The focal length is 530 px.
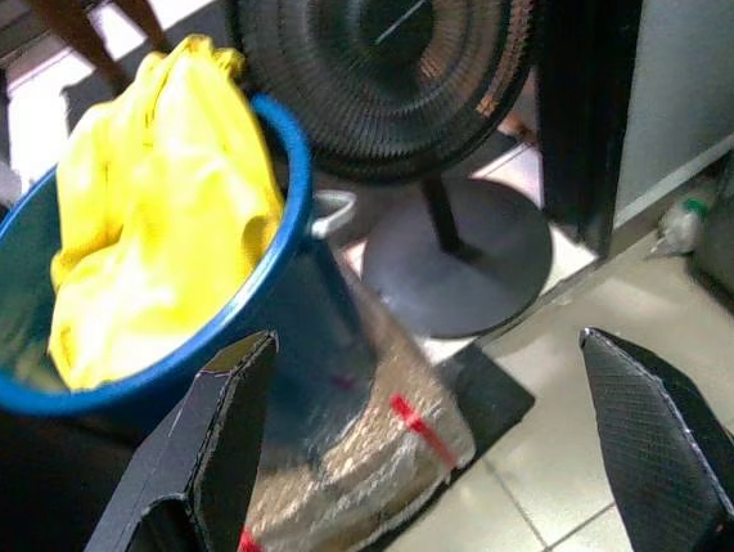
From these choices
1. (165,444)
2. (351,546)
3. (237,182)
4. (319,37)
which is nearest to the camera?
(165,444)

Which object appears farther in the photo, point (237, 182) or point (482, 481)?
point (482, 481)

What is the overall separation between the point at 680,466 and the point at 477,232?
35.26 inches

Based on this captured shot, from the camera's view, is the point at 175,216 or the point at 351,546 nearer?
the point at 175,216

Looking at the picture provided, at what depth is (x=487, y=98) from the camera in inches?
24.75

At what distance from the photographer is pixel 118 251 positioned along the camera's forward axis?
474 mm

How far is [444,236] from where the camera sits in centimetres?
90.9

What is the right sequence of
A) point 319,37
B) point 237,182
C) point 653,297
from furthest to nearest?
1. point 653,297
2. point 319,37
3. point 237,182

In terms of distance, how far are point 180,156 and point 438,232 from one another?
21.20 inches

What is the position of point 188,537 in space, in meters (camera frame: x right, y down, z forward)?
(-0.024, 0.035, 0.069)

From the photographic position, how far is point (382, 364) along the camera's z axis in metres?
0.65

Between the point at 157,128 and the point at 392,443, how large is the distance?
411 mm

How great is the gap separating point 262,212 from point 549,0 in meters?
0.42

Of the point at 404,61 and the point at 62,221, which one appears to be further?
the point at 404,61

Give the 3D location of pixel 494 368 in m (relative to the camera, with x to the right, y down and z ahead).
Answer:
(0.209, 0.153, 0.863)

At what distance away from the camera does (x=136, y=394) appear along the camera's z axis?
0.34 m

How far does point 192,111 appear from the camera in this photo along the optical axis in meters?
0.45

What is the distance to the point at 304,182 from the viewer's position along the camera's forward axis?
0.39 m

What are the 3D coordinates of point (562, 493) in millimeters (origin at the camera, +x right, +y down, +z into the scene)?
(287, 320, 768)

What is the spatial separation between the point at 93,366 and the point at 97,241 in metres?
0.12

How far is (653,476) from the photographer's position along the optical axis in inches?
3.25

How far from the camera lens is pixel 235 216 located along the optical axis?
423 mm

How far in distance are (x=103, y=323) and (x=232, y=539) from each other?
0.40 metres
